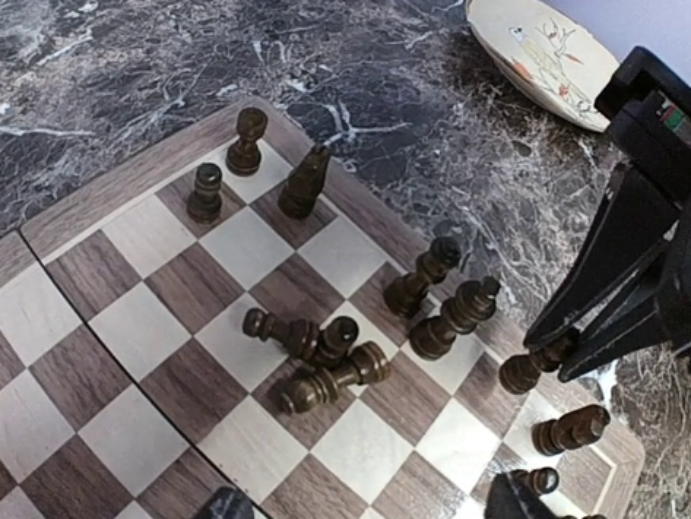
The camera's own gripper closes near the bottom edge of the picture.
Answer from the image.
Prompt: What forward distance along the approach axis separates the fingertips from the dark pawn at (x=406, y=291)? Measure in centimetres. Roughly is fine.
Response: Something like 12 cm.

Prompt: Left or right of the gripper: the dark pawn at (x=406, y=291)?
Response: The dark pawn at (x=406, y=291)? right.

